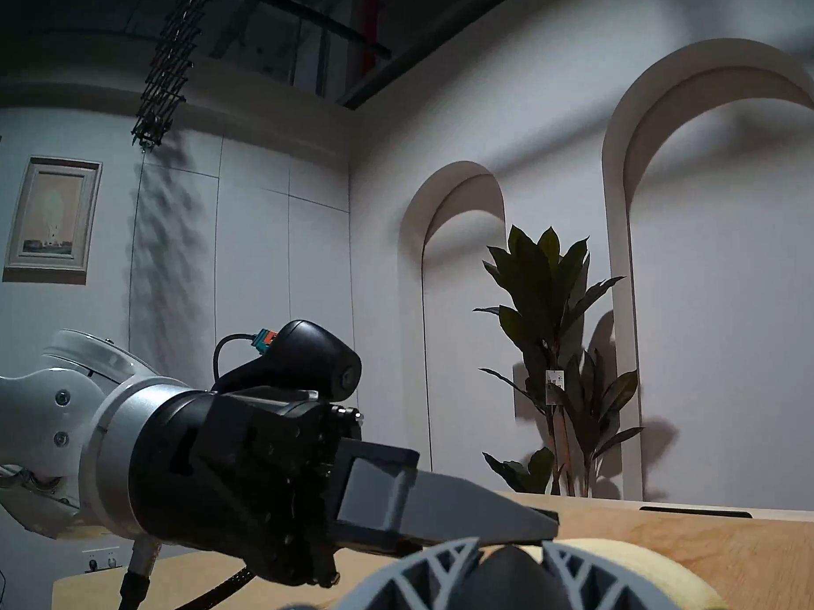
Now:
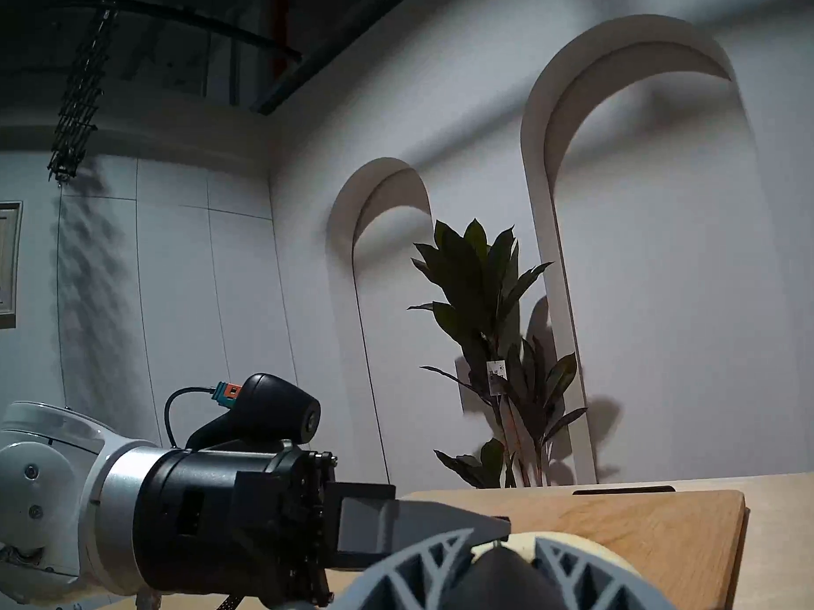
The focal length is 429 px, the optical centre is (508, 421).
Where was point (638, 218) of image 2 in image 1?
[714, 241]
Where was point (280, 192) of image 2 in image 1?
[359, 185]
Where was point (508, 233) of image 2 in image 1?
[581, 245]
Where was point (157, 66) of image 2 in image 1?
[245, 49]
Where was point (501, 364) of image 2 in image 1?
[560, 374]
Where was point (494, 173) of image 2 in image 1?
[572, 184]
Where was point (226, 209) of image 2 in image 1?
[305, 197]
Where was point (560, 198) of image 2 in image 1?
[636, 214]
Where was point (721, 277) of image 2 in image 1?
[796, 308]
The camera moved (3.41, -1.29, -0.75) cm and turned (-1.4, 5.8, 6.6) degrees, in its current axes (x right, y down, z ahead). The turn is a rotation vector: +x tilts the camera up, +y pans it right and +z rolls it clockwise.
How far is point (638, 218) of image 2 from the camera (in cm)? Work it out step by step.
In image 1: (714, 241)
Lens distortion: too large to triangulate
Depth ≈ 157.3 cm
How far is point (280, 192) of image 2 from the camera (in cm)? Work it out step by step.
In image 1: (359, 185)
Lens distortion: too large to triangulate
Depth ≈ 242.9 cm
